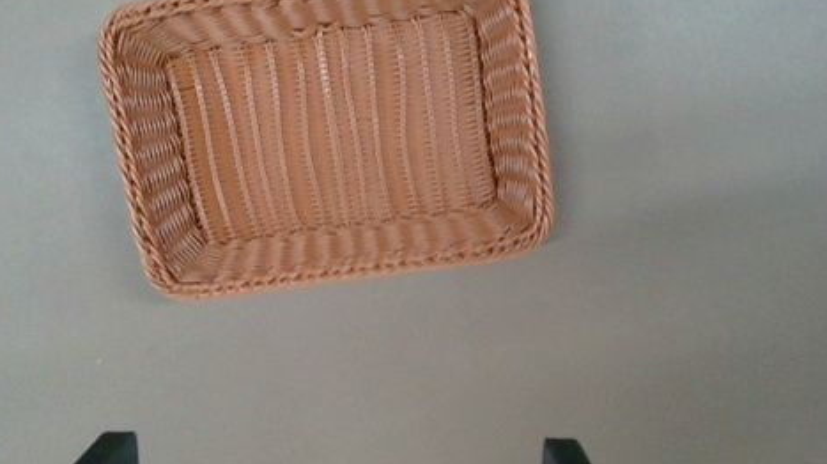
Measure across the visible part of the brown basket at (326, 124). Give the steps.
Physical size ≈ 34.4 cm
Edges: (120, 157), (540, 96)
Apparent size = sqrt((540 - 120)^2 + (157 - 96)^2) = 424 px
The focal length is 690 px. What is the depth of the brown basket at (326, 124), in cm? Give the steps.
Distance = focal length * physical size / apparent size = 690 * 34.4 / 424 = 56.0 cm
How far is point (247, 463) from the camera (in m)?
0.666
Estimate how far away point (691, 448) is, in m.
0.658
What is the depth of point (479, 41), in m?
0.596
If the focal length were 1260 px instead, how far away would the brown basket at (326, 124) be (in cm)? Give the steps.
Distance = focal length * physical size / apparent size = 1260 * 34.4 / 424 = 102.2 cm
